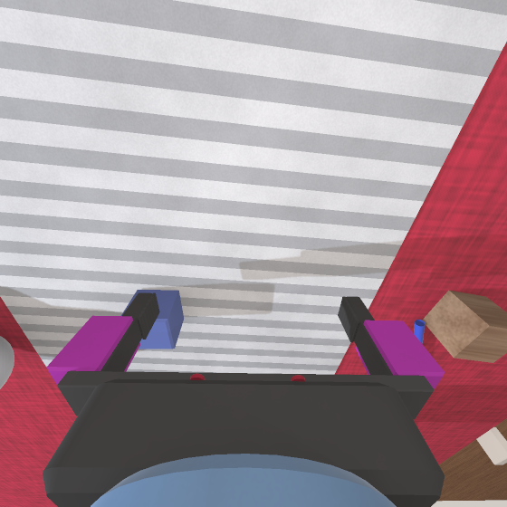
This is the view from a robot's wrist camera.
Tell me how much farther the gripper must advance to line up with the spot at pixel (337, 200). 2.2 cm
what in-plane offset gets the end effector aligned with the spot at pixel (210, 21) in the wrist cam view left 1.4 cm / up 12.5 cm
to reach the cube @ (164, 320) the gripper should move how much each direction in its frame left 5.0 cm / down 1.0 cm / back 0.2 cm
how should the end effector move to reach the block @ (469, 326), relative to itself right 14.3 cm / down 2.4 cm / forward 0.6 cm
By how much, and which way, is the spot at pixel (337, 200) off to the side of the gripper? right 4.9 cm
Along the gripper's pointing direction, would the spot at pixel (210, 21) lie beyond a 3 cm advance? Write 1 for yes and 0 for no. 0
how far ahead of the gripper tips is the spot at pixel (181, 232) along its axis 2.2 cm
